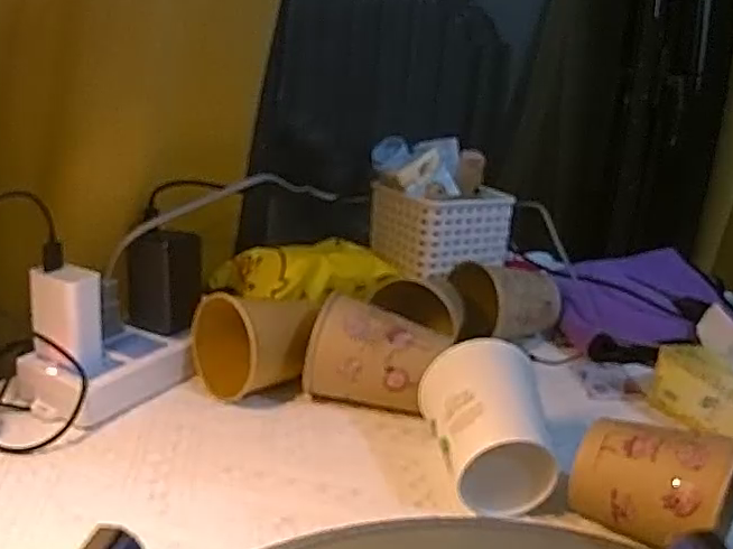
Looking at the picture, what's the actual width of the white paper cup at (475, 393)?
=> I'd put it at 0.057 m.
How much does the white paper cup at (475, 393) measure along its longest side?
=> I'd put the white paper cup at (475, 393) at 0.101 m.
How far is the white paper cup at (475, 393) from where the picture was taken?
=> The white paper cup at (475, 393) sits about 0.365 m away.
